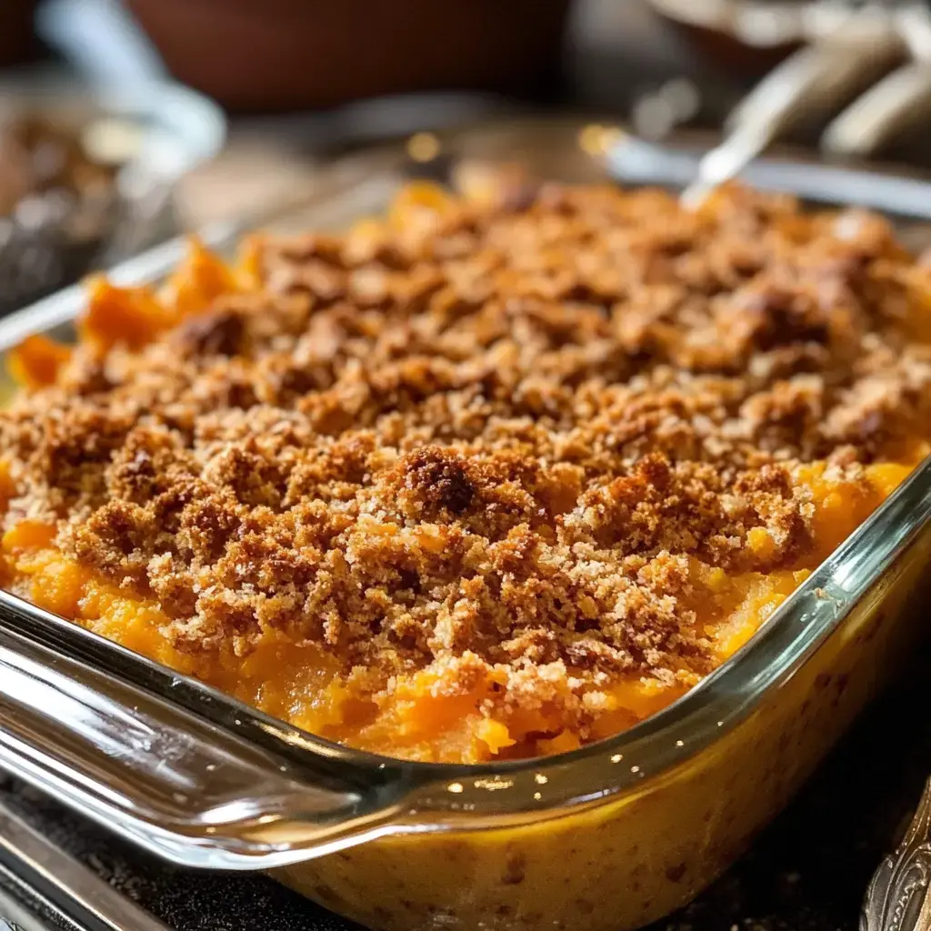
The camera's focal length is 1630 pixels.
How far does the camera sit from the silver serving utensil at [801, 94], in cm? Somewhere near 58.6 centimetres.
